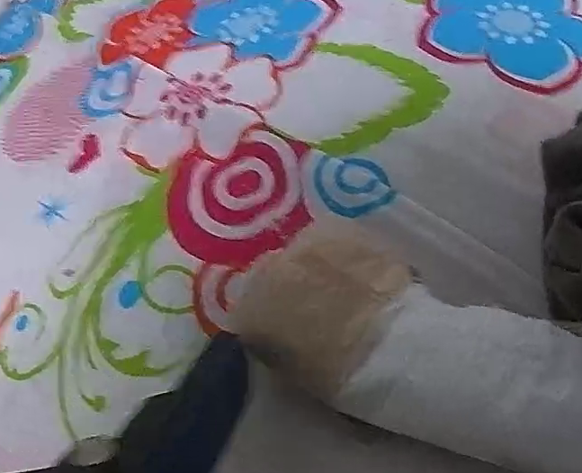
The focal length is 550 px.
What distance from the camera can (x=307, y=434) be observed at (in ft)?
0.413

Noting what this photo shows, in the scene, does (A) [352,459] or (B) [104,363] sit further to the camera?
(B) [104,363]

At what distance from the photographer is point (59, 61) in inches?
10.01

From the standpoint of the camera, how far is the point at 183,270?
0.162m

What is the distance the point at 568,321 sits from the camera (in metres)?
0.112

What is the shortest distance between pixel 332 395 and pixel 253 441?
0.026 metres

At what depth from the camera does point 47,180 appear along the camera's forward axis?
7.94 inches

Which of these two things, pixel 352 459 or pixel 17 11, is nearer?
pixel 352 459

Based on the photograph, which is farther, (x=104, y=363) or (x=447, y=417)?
(x=104, y=363)

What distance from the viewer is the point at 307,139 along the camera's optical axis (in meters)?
0.181

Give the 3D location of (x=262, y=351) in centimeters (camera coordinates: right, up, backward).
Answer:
(-0.7, -2.6, -12.7)

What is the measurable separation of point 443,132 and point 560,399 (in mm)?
100

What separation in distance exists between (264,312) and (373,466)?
43 mm

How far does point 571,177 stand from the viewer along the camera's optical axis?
0.117 m

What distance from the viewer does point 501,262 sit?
0.457 feet

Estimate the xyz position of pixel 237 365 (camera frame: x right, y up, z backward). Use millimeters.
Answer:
(-11, -25, -109)

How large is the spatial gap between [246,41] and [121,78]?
5.8cm

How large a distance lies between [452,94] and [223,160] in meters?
0.081

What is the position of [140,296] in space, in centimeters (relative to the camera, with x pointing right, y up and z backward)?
(-4.5, -1.8, -16.0)

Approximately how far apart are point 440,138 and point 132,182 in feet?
0.347

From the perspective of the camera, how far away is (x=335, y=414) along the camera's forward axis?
0.127 meters

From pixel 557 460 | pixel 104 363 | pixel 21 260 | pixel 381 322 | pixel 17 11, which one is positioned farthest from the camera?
pixel 17 11

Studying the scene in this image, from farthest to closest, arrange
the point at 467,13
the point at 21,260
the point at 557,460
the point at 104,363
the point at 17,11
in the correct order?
the point at 17,11 → the point at 467,13 → the point at 21,260 → the point at 104,363 → the point at 557,460
